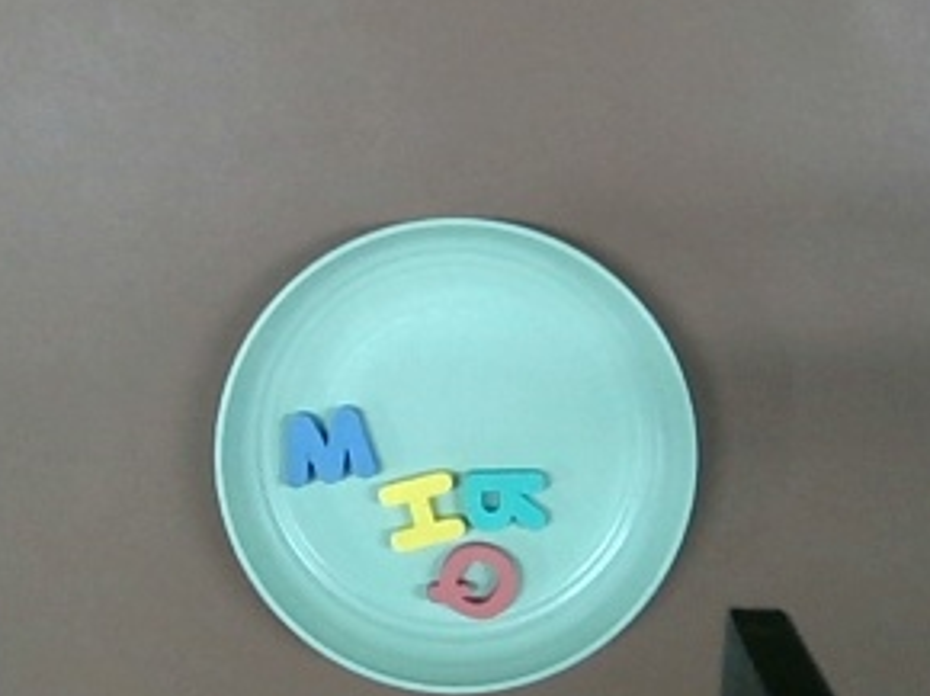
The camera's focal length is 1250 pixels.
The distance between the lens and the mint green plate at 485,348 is 53 centimeters.
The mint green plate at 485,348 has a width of 20 centimeters.
